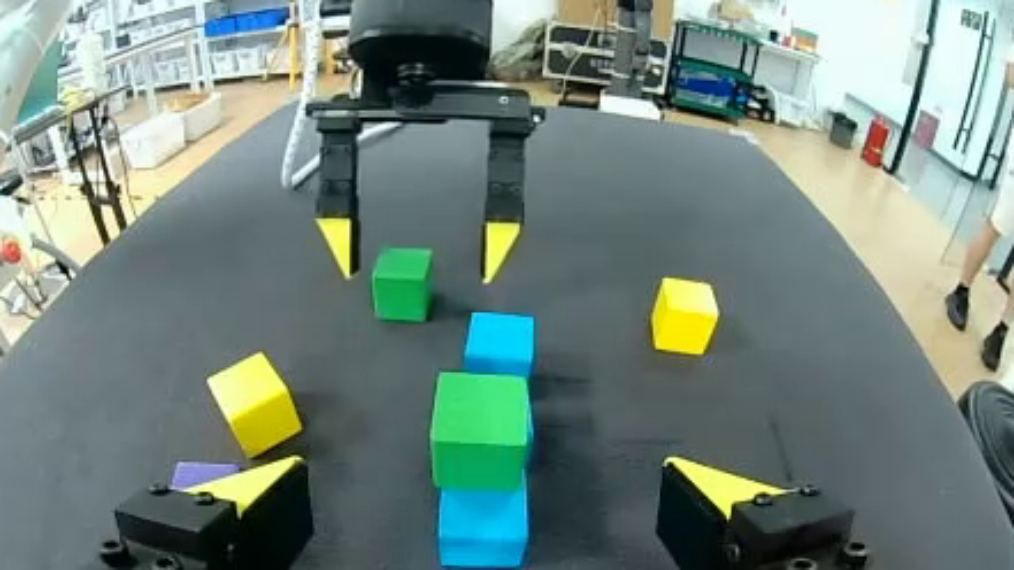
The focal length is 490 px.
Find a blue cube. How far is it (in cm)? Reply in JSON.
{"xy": [500, 341], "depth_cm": 22.3}
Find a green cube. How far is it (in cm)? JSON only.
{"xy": [479, 414], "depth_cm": 15.2}
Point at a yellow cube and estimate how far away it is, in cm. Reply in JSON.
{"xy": [249, 391], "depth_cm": 18.4}
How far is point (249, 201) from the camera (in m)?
0.38
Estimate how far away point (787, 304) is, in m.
0.31
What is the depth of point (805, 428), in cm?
21.8
